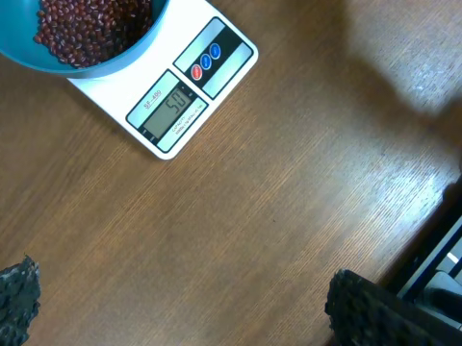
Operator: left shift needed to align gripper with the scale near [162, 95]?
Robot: yes
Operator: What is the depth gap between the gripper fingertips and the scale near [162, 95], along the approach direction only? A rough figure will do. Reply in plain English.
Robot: It's 10 in.
